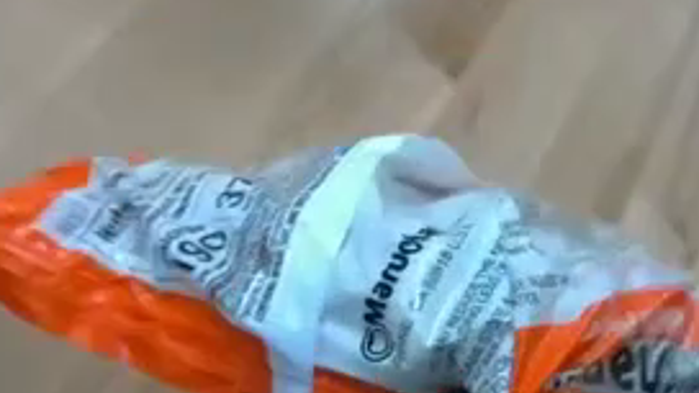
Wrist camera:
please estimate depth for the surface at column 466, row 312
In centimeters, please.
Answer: 10.7 cm
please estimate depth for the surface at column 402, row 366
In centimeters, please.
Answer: 10.7 cm
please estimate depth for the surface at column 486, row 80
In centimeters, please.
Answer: 30.5 cm
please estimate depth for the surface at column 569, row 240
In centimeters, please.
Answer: 11.7 cm
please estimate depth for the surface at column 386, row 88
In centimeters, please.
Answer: 28.1 cm
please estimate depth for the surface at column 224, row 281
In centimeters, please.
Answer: 12.1 cm
